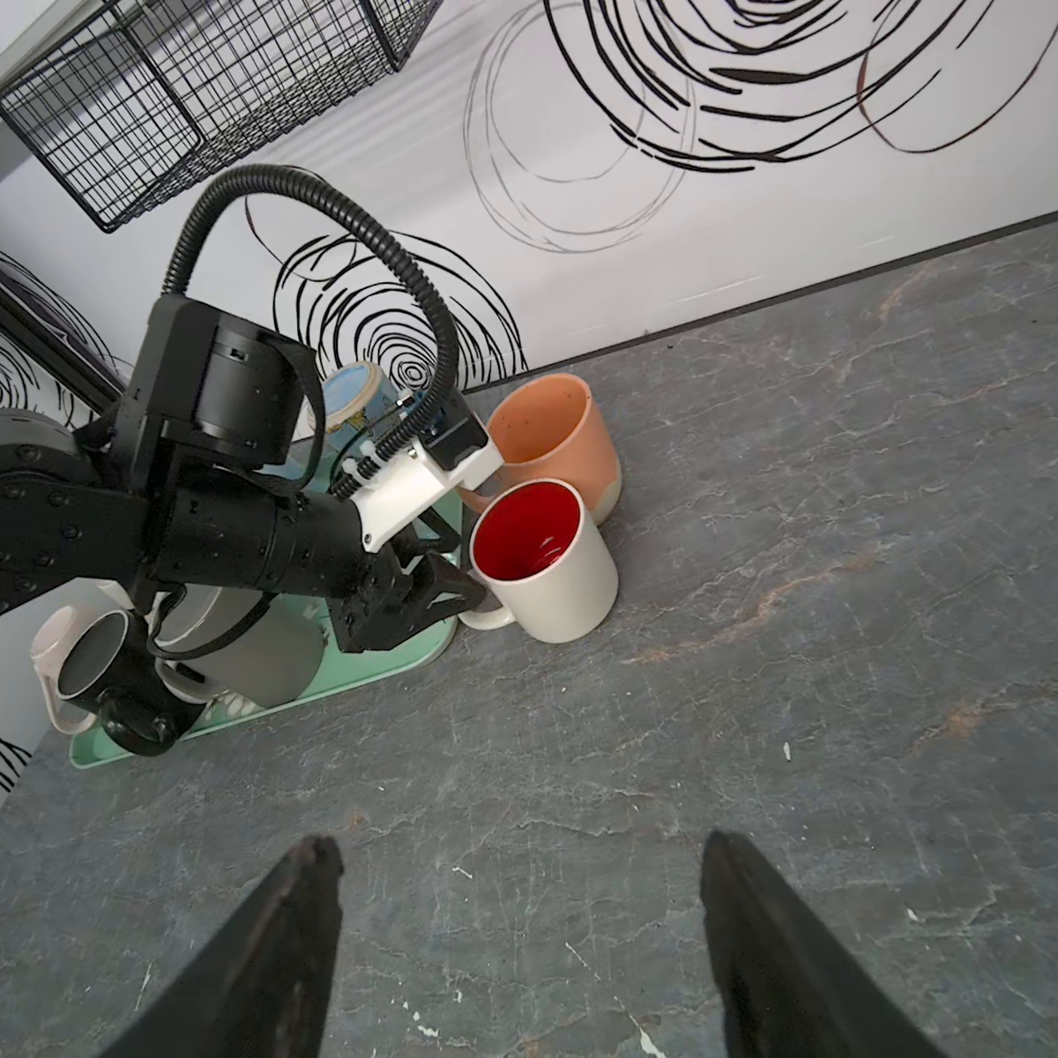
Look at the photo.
In the picture, would the black mug at (108, 677) be moved right or left to get to the white mug at (542, 604)?
=> Right.
With an aperture of 20 cm, is the gripper wide enough for the white mug at (542, 604)?
=> Yes.
